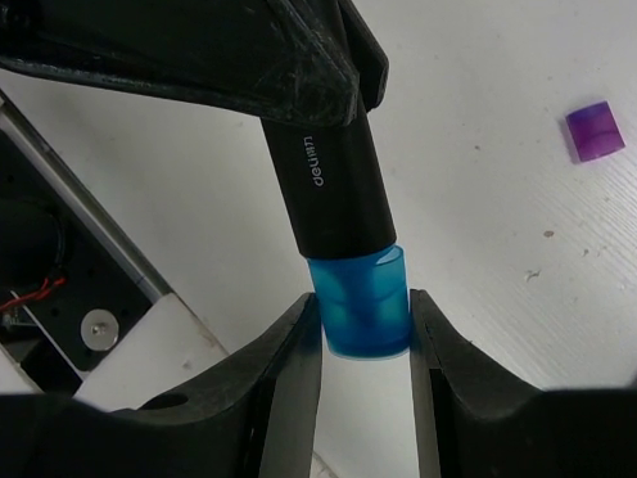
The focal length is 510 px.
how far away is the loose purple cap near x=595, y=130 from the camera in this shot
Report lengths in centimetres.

The loose purple cap near x=595, y=130 sits about 30.0 cm away.

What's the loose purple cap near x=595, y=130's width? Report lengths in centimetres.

About 2.7 cm.

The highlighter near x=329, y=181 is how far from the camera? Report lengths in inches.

4.7 in, roughly.

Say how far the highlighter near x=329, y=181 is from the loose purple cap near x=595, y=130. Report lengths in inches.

Approximately 9.1 in.

